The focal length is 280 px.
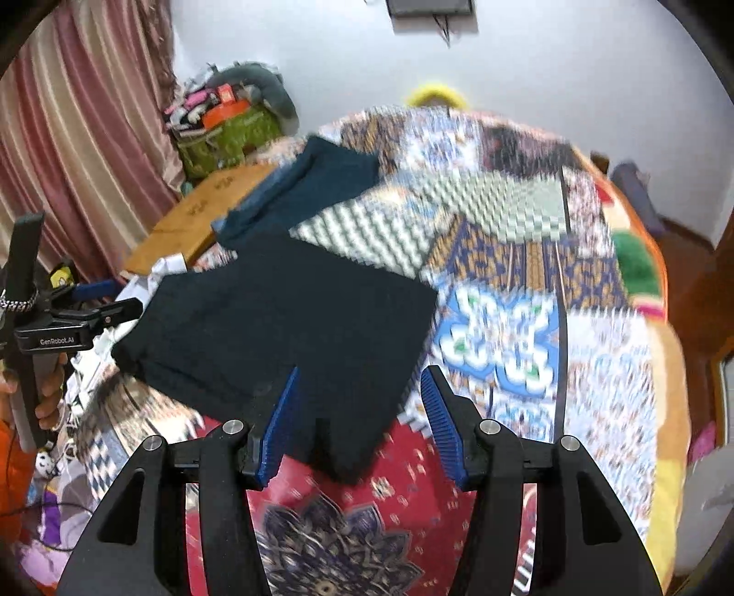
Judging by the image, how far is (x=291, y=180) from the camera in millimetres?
547

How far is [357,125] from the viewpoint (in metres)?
0.679

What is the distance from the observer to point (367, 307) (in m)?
0.254

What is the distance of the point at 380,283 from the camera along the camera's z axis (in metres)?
0.273

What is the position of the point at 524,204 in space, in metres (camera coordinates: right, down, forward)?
(0.290, -0.175, 0.417)

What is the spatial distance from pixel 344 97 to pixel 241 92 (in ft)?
1.998

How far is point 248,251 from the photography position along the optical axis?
337 millimetres

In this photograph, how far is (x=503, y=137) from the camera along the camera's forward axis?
0.528 metres

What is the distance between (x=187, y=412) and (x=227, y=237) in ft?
1.374

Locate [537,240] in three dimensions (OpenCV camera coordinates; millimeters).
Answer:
(270, -96, 360)

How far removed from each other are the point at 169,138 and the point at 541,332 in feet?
7.039

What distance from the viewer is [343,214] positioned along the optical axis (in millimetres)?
390

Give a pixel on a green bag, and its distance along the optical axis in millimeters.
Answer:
[225,133], 1244 millimeters

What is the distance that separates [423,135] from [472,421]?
2.393ft

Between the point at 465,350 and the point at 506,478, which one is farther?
the point at 465,350

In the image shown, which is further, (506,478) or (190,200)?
(190,200)

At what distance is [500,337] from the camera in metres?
0.265

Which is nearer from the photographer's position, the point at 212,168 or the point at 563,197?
the point at 563,197
